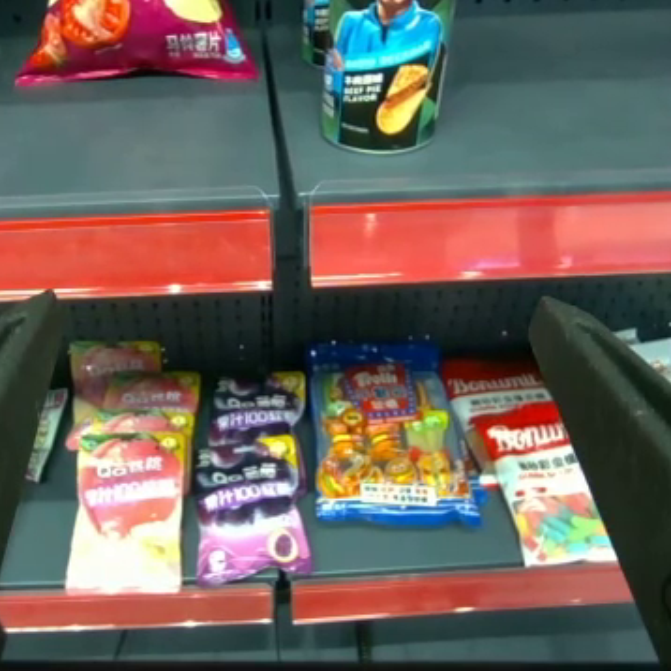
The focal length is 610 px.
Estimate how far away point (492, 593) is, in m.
0.60
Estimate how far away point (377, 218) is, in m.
0.29
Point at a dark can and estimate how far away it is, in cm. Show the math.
Location: (385, 72)
Endpoints: (325, 68), (441, 77)
Size in pixels = √((441 − 325)² + (77 − 68)²) = 116 px
True size ≈ 6.1 cm
Depth = focal length × true size ÷ size in pixels = 610 × 6.1 ÷ 116 = 32.1 cm
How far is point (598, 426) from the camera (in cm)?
10.1
